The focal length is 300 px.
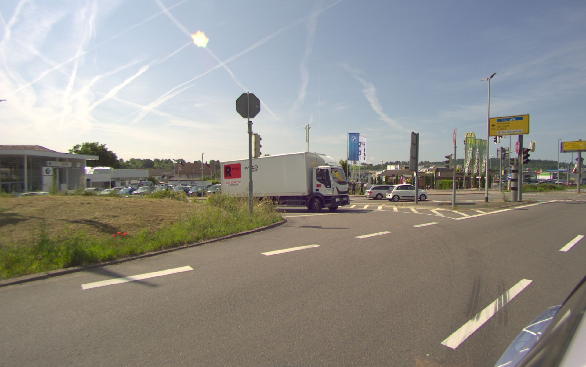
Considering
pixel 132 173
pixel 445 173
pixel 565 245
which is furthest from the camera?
pixel 132 173

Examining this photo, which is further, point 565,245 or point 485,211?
point 485,211

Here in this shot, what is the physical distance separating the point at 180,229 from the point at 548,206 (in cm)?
2060

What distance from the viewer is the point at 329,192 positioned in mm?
17507

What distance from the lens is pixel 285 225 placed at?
1063 cm

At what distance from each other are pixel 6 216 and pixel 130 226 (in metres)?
5.43

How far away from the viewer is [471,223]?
10511 millimetres

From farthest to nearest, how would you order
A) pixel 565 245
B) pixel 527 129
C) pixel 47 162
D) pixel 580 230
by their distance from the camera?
pixel 47 162, pixel 527 129, pixel 580 230, pixel 565 245

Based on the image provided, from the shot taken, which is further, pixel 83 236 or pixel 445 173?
pixel 445 173

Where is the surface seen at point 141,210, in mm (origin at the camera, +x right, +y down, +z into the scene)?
(-5601, 1122, 11486)

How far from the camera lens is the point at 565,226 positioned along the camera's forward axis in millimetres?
9972

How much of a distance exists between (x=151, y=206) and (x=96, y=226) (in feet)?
15.9

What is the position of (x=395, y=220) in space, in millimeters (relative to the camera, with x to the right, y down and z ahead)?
(4027, 1484, 11446)

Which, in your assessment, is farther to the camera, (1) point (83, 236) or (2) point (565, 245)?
(2) point (565, 245)

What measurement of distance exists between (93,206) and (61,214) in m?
1.73

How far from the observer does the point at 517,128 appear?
22514 mm

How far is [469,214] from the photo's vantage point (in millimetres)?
13601

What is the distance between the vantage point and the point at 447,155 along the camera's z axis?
59.7 ft

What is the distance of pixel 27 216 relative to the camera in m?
9.82

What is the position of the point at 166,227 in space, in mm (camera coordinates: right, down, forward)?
(-3104, 1156, 7692)

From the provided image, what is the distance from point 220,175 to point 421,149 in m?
15.2

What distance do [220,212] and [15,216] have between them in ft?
22.0

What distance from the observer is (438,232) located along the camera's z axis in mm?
8757
